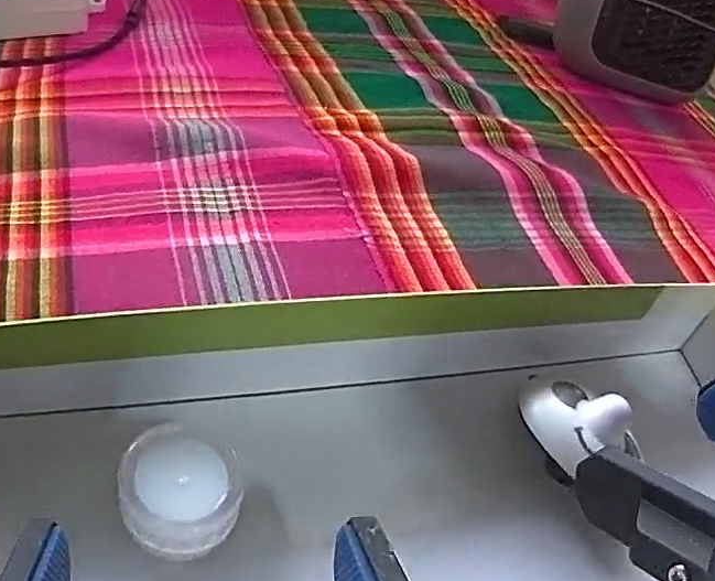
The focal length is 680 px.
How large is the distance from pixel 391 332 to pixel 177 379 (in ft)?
0.179

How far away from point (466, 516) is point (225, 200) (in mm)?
130

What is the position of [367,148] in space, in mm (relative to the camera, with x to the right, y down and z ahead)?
(5, -55, 259)

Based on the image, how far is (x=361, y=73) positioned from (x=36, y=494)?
0.247 m

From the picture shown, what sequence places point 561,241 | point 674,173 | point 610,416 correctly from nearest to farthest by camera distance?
point 610,416 → point 561,241 → point 674,173

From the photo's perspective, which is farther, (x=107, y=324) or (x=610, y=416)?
(x=610, y=416)

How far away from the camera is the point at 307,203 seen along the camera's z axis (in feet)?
0.777

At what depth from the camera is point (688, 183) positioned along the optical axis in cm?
33.3

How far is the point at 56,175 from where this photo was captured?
0.713ft

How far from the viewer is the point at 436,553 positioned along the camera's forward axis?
157mm

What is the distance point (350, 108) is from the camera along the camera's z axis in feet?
0.956

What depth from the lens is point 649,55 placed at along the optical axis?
0.369 metres

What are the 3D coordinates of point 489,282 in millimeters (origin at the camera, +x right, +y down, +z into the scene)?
(46, -3, 232)

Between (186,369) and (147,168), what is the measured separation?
10.2 cm

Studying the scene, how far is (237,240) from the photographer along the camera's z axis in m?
0.215

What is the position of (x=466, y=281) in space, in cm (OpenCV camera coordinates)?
(3.7, -0.3, 22.8)

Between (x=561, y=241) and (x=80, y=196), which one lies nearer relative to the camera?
(x=80, y=196)

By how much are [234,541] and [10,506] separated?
0.053 meters

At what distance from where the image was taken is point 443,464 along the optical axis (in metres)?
0.175

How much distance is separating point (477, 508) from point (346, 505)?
1.41 inches

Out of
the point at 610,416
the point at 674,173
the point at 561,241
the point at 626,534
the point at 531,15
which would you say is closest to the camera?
the point at 626,534

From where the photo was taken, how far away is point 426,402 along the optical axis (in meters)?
0.187

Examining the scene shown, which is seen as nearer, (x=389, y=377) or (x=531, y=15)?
(x=389, y=377)
